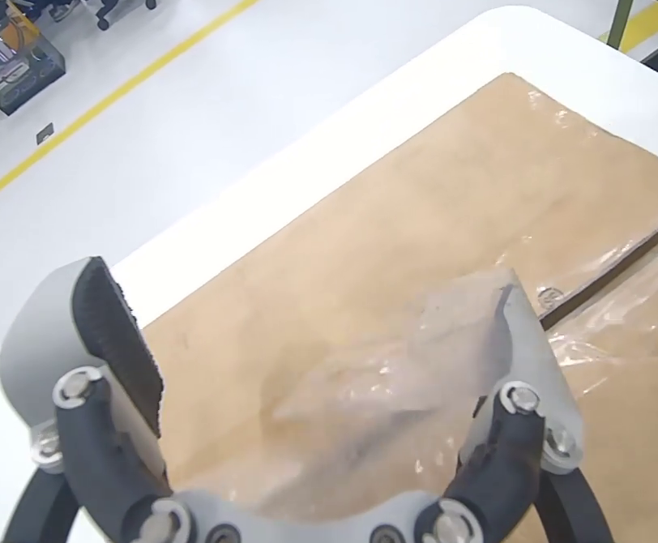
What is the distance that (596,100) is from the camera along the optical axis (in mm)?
379

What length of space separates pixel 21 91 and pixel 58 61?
286 millimetres

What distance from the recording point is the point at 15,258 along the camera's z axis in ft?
5.18

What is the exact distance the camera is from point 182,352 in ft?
0.69

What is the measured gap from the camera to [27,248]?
1581 millimetres

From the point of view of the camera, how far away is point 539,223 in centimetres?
17.9

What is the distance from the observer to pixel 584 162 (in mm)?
183

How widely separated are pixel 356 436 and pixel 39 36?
292.7 cm

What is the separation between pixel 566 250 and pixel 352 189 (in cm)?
10.9

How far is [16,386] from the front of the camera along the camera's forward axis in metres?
0.08

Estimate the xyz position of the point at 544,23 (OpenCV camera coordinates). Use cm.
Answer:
(24.9, -28.5, 43.8)

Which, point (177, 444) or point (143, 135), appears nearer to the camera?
point (177, 444)

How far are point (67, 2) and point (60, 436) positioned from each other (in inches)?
144.40

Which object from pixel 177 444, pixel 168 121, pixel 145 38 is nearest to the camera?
pixel 177 444

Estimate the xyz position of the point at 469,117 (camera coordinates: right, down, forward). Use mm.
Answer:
(78, -86, 217)

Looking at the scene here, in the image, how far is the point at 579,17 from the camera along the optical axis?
4.030 ft

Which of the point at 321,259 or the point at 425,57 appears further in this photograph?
the point at 425,57

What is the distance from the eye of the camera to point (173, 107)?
66.39 inches

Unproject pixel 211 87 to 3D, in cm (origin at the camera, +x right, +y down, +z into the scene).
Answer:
(-51.4, -80.7, 166.0)

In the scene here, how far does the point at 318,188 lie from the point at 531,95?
0.26 m

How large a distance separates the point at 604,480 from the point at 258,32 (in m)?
2.03

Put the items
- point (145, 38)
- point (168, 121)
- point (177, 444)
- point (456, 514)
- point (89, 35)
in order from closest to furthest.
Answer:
1. point (456, 514)
2. point (177, 444)
3. point (168, 121)
4. point (145, 38)
5. point (89, 35)

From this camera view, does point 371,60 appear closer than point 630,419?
No
